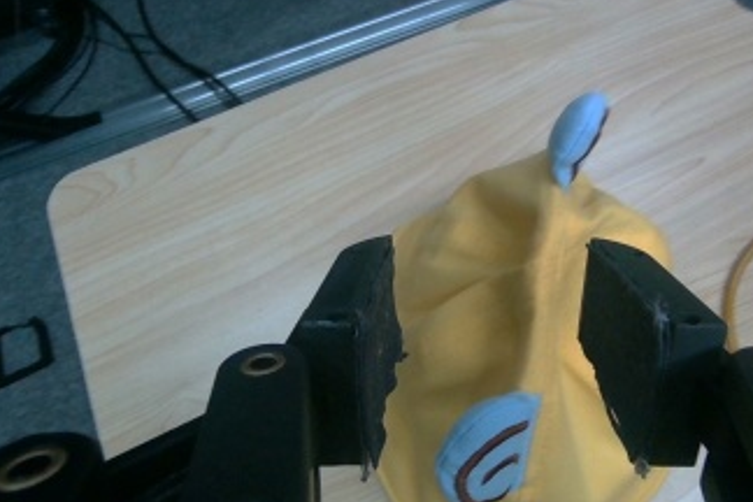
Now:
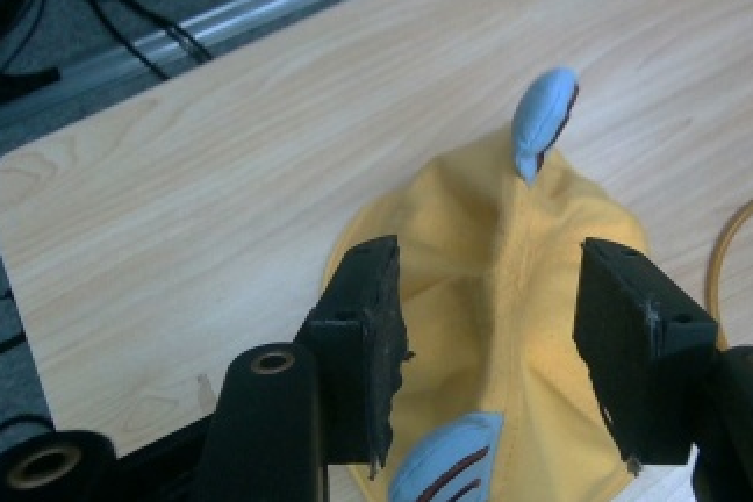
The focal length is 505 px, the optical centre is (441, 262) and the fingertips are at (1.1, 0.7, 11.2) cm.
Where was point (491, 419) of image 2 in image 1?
[531, 397]
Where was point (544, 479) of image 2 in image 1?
[576, 469]
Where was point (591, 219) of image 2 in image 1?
[619, 226]
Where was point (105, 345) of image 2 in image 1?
[149, 348]
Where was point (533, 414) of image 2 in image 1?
[566, 403]
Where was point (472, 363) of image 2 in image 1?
[510, 353]
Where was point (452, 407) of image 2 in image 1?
[490, 390]
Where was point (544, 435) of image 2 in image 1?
[576, 426]
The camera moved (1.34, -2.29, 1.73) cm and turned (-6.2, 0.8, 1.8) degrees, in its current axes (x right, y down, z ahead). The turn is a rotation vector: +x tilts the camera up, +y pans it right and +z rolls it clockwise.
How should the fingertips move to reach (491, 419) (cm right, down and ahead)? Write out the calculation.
Match in image 1: (531, 397)
Lens distortion: small
Without the rotation = (531, 397) rotated by (6.2, -0.8, -1.8) degrees = (525, 337)
Parallax in y = 337 - 419 = -82 px
Pixels from centre = 337 - 262 = 75 px
Depth = (focal length * move down - pixels from centre * move ahead) / parallax = (505 * (-2.29) - 75 * 1.73) / (-82) = (-1156.45 - 129.75) / (-82) = -1286.2 / (-82) = 15.7 cm
Right of the camera = (x - centre x) * depth / focal length = (491 - 441) * 15.7 / 505 = 1.6 cm
Down from the camera = (y - centre y) * depth / focal length = (419 - 262) * 15.7 / 505 = 4.9 cm
Offset = (right, down, depth) - fingertips = (1.6, 4.9, 15.7) - (1.1, 0.7, 11.2) = (0.5, 4.2, 4.5) cm
Would closing now pinch that exact spot? no
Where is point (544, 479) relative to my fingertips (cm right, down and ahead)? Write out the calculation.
Match in image 1: (576, 469)
Lens distortion: small
Without the rotation = (576, 469) rotated by (6.2, -0.8, -1.8) degrees = (569, 403)
Parallax in y = 403 - 479 = -76 px
Pixels from centre = 403 - 262 = 141 px
Depth = (focal length * move down - pixels from centre * move ahead) / parallax = (505 * (-2.29) - 141 * 1.73) / (-76) = (-1156.45 - 243.93) / (-76) = -1400.38 / (-76) = 18.4 cm
Right of the camera = (x - centre x) * depth / focal length = (544 - 441) * 18.4 / 505 = 3.8 cm
Down from the camera = (y - centre y) * depth / focal length = (479 - 262) * 18.4 / 505 = 7.9 cm
Offset = (right, down, depth) - fingertips = (3.8, 7.9, 18.4) - (1.1, 0.7, 11.2) = (2.7, 7.2, 7.2) cm
Would closing now pinch that exact spot? no
